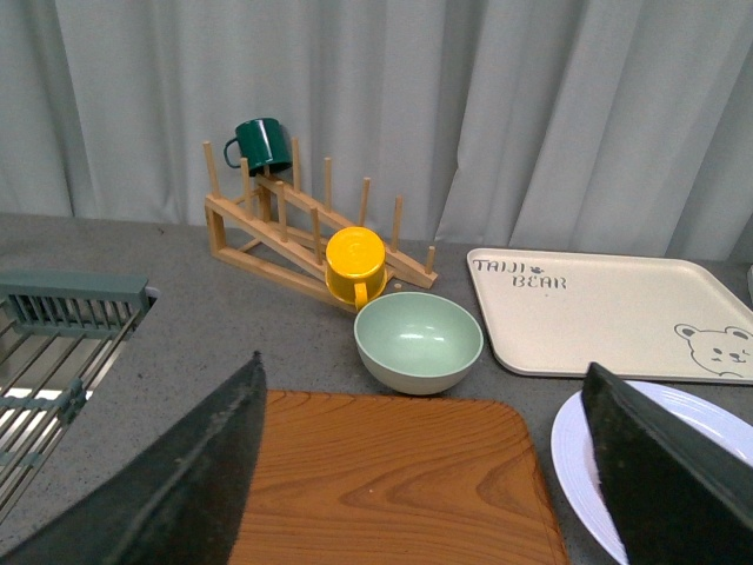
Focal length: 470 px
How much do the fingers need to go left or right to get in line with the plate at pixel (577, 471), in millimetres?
162 millimetres to the right

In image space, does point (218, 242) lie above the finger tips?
yes

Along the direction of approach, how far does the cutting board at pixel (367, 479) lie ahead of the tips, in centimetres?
18.8 centimetres

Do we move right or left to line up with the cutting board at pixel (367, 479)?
left

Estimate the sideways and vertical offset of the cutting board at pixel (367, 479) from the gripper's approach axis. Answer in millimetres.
17 millimetres to the left and 275 millimetres down

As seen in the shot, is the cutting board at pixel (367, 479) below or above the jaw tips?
below

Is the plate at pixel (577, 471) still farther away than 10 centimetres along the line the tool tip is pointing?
yes

